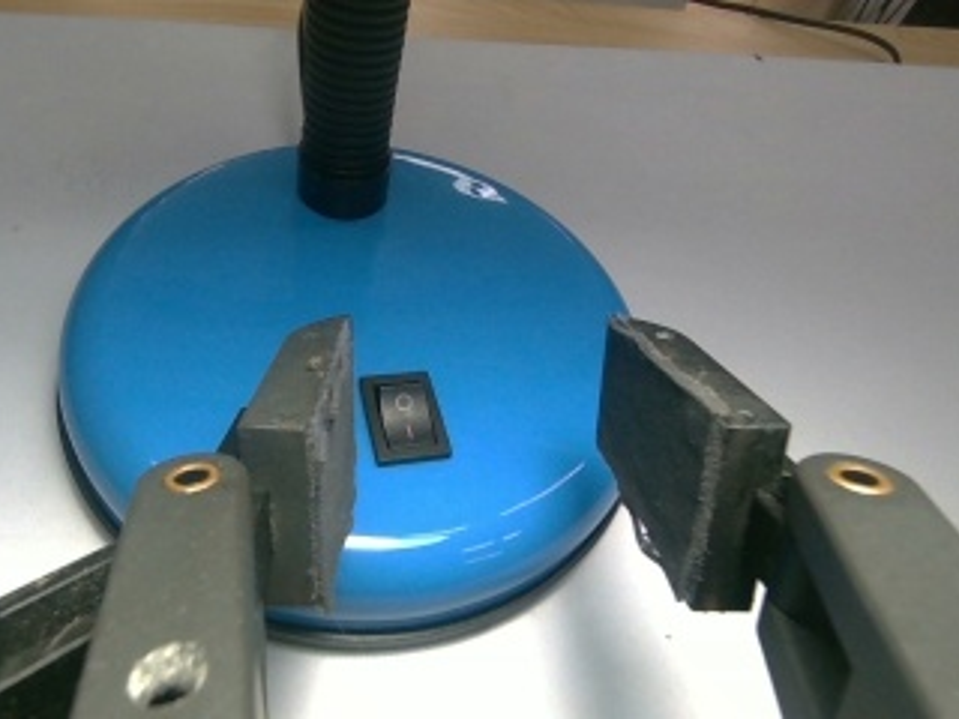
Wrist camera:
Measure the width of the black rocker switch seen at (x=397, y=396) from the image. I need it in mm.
around 14 mm

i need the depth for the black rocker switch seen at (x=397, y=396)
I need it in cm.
around 13.3 cm

